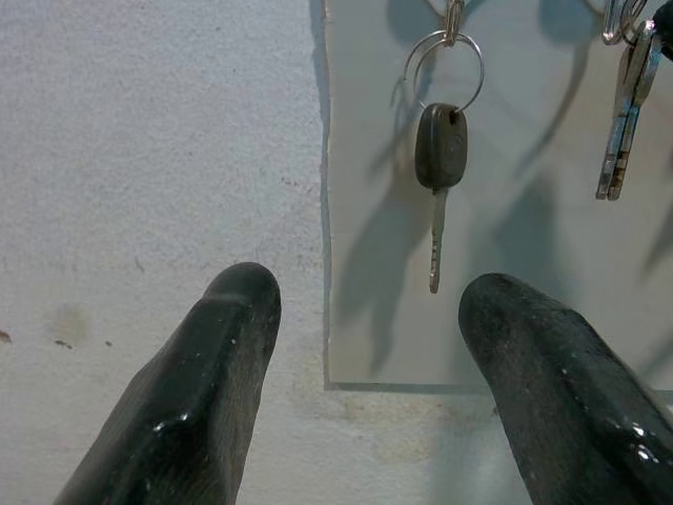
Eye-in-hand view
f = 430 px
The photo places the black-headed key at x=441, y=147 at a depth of seventeen centimetres.
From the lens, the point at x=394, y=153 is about twenty centimetres away.
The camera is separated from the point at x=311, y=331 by twenty-three centimetres.
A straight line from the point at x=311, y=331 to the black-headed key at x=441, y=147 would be twelve centimetres long.
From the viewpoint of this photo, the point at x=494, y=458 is twenty-five centimetres away.
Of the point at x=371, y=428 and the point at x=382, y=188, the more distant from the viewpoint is the point at x=371, y=428.
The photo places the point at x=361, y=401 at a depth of twenty-five centimetres.
